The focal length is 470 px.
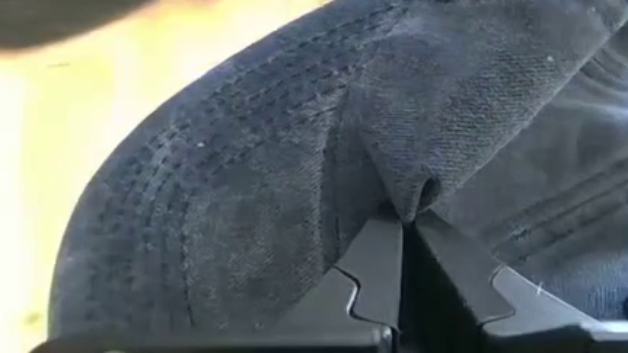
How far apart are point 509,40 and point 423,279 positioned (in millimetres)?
60

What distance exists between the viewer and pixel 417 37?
0.112 metres

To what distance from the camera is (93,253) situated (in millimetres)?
120

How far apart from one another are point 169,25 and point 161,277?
24.0 centimetres

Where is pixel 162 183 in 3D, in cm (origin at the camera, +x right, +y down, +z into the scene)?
(-3.7, 0.1, 12.2)

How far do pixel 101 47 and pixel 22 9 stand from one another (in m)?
0.045

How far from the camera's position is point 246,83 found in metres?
0.124

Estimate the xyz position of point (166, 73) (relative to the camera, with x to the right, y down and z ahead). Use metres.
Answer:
(-0.094, -0.067, 0.316)

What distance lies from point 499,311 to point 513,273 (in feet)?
0.041

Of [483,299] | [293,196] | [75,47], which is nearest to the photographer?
[483,299]

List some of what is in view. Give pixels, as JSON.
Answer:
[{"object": "hat", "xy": [488, 153]}]

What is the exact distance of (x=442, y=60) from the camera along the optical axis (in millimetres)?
106

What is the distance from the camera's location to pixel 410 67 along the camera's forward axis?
0.108 m

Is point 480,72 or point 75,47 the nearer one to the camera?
point 480,72

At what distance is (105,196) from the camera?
0.122 meters

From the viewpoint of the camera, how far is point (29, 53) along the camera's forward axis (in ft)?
0.981

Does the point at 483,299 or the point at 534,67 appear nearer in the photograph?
the point at 483,299

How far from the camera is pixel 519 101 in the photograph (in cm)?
10.2
